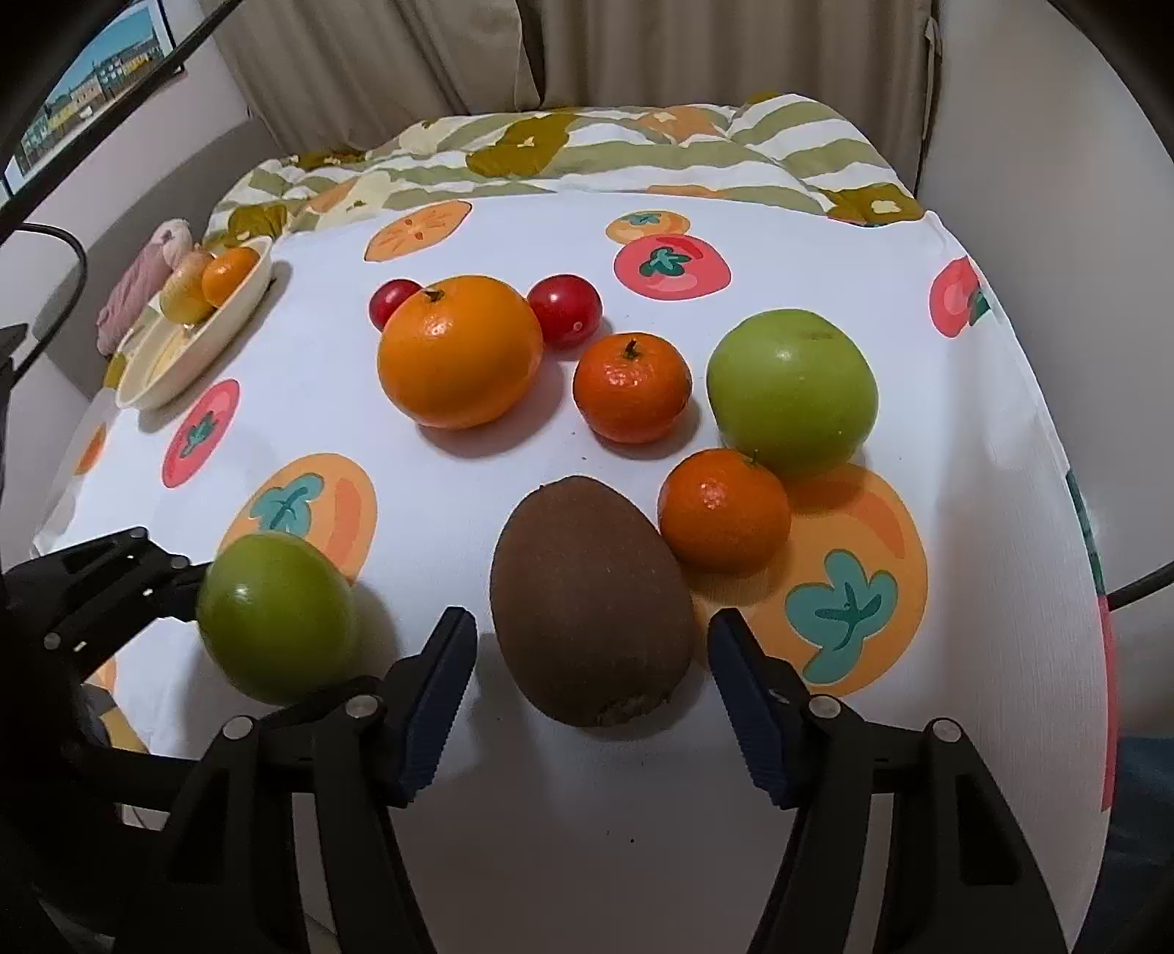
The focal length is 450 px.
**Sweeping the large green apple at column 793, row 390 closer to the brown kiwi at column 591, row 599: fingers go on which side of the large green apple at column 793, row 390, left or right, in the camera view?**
Right.

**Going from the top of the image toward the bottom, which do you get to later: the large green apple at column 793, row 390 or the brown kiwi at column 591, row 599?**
The brown kiwi.

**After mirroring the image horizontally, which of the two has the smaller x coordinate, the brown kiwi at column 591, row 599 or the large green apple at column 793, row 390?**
The large green apple.

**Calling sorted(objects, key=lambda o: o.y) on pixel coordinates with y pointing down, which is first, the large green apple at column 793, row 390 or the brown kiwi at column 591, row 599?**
The large green apple.

